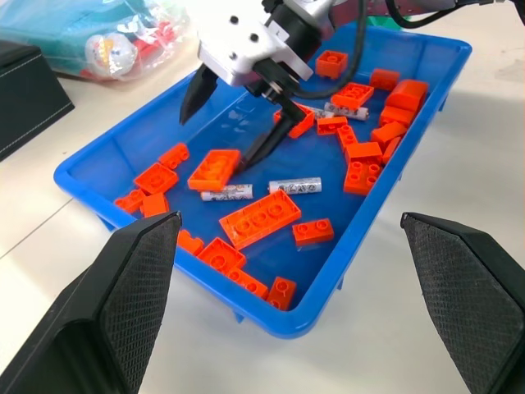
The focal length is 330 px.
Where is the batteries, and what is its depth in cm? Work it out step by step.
Pixel: (295, 185)
Edges: (268, 188), (321, 184)
Size in pixels = √((321 − 268)² + (188 − 184)²) = 53 px
True size ≈ 4.5 cm
Distance from the camera = focal length × true size / size in pixels = 330 × 4.5 / 53 = 28.0 cm
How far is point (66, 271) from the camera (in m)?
0.259
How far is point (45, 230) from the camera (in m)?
0.288
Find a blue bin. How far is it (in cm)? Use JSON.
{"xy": [426, 75], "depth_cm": 35.9}
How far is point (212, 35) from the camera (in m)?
0.214
